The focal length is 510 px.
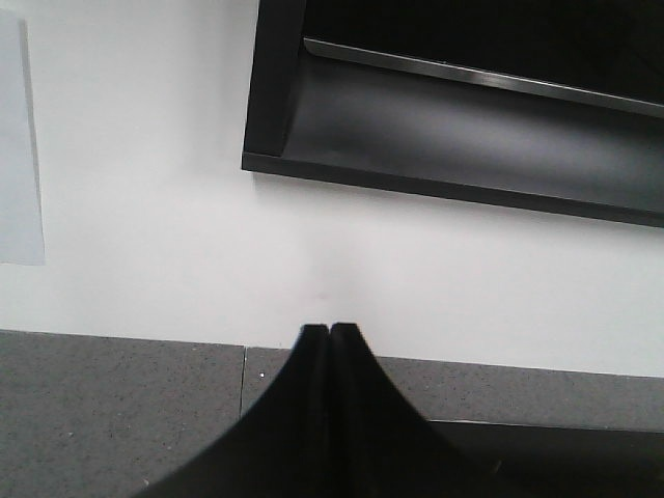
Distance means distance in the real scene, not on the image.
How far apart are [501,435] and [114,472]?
45.3cm

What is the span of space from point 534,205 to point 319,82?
0.865 feet

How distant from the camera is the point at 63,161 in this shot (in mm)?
526

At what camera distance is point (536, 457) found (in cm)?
63.9

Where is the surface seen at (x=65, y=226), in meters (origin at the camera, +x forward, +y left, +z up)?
(0.569, 0.301, 0.011)

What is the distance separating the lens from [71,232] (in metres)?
0.574

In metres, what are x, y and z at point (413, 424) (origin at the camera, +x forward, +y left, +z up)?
(0.077, -0.011, -0.028)

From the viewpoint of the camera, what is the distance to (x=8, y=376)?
59.8cm

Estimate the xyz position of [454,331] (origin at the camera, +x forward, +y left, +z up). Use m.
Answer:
(0.719, -0.161, -0.132)

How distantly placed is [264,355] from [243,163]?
1.048 ft

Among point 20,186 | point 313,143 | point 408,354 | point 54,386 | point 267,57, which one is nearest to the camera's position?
point 267,57

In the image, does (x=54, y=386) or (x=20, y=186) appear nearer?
(x=20, y=186)

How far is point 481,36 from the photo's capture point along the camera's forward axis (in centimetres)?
45.2

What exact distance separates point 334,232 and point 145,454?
31.8 cm

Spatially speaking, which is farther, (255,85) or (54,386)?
(54,386)

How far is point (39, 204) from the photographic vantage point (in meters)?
0.548

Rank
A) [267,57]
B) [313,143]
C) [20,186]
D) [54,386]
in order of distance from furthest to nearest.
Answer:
[54,386]
[20,186]
[313,143]
[267,57]

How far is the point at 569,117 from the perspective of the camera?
1.711 feet

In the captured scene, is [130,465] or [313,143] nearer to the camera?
[313,143]

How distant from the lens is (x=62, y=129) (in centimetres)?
50.6

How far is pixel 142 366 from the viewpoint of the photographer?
0.644 meters

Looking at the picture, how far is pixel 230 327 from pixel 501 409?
37.6cm

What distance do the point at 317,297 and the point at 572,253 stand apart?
12.91 inches
